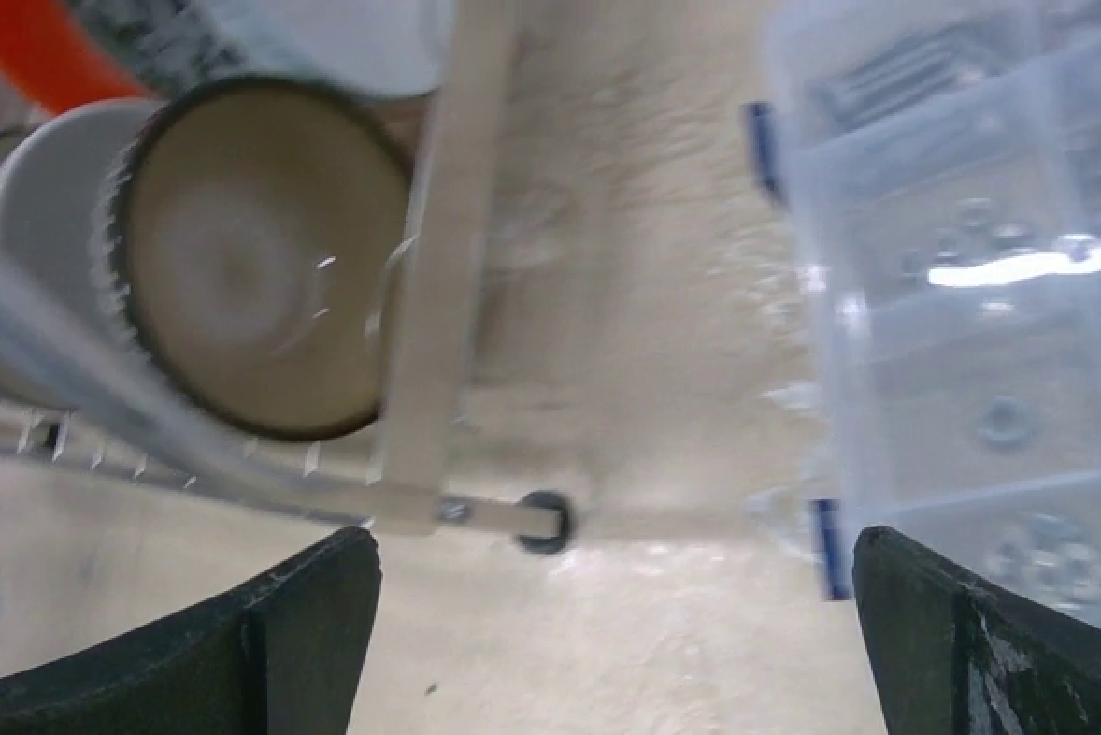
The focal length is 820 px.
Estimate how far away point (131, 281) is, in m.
0.213
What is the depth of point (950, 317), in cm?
23.8
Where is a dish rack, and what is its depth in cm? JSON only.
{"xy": [133, 436], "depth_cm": 17.1}
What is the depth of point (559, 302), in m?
0.315
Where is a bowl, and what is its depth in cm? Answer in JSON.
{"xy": [255, 206], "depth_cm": 24.5}
